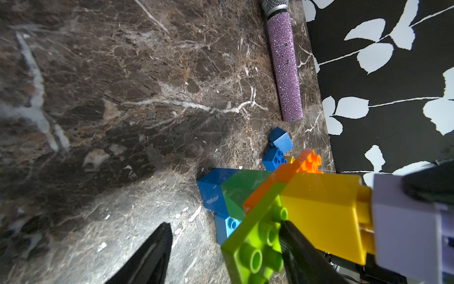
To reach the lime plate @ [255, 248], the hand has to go right.
